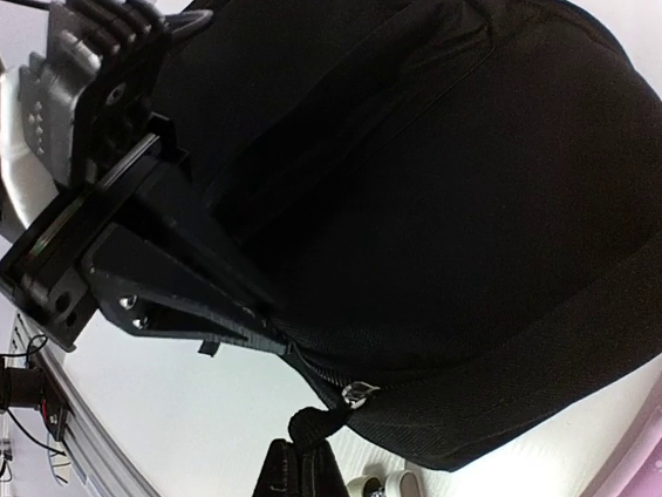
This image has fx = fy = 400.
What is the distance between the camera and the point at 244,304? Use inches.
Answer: 5.7 inches
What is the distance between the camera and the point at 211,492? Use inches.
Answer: 11.7 inches
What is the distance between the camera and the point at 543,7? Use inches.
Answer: 7.8 inches
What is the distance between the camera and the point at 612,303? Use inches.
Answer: 5.5 inches
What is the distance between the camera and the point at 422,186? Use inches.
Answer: 8.7 inches
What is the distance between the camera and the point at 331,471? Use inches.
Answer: 2.9 inches
